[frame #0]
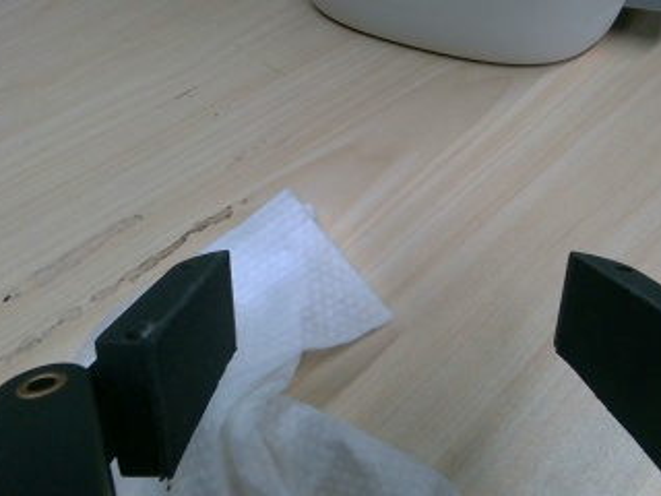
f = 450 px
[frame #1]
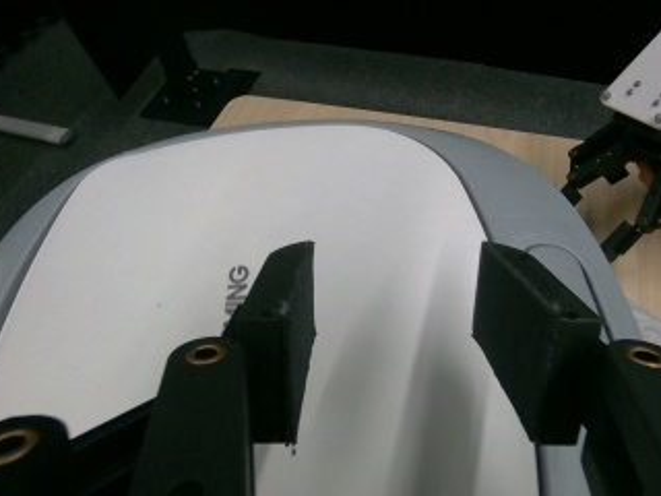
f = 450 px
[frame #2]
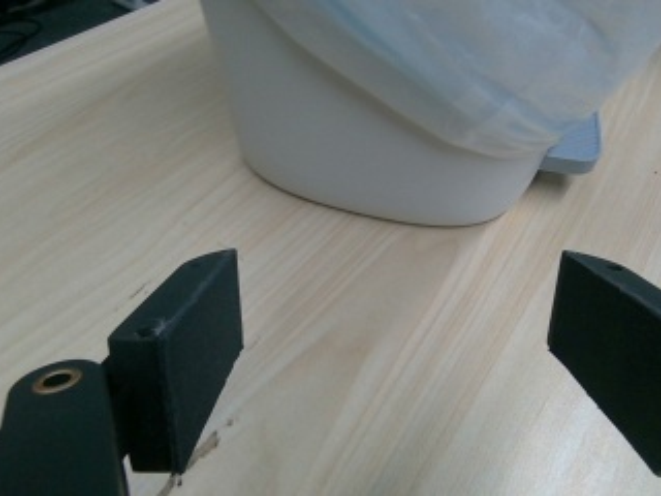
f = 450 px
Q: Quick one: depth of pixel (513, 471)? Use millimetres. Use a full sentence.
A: The picture puts pixel (513, 471) at a depth of 169 mm.
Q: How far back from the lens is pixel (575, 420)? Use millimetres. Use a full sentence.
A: In this image, the depth of pixel (575, 420) is roughly 180 mm.
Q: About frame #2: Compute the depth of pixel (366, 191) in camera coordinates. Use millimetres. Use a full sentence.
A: The range from the camera to pixel (366, 191) is 233 mm.
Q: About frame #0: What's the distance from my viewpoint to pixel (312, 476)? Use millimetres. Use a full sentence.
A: Pixel (312, 476) is at a depth of 123 mm.
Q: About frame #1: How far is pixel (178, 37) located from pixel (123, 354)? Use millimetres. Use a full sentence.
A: The 3D distance between pixel (178, 37) and pixel (123, 354) comes to 1686 mm.
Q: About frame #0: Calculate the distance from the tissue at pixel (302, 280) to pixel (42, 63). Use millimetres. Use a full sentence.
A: The real-world distance between the tissue at pixel (302, 280) and pixel (42, 63) is approximately 218 mm.
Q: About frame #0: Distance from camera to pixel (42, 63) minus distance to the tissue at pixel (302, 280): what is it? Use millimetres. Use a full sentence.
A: Depth-wise, pixel (42, 63) exceeds the tissue at pixel (302, 280) by 107 mm.
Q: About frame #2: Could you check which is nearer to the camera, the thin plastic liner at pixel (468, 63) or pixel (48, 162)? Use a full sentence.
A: Looking at the thin plastic liner at pixel (468, 63) and pixel (48, 162), what sits nearer the lens is the thin plastic liner at pixel (468, 63).
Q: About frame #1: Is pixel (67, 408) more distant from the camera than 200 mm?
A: no
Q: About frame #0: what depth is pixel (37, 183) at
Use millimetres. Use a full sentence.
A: Judging by eye, pixel (37, 183) is 206 mm from the camera.
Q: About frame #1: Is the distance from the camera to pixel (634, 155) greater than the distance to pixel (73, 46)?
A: no
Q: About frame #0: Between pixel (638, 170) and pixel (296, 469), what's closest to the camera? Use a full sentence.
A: Comparing how far pixel (638, 170) and pixel (296, 469) are from the camera, the nearer is pixel (296, 469).
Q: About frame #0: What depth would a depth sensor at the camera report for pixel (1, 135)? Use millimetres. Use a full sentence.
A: Measured from the camera, pixel (1, 135) is 227 mm away.
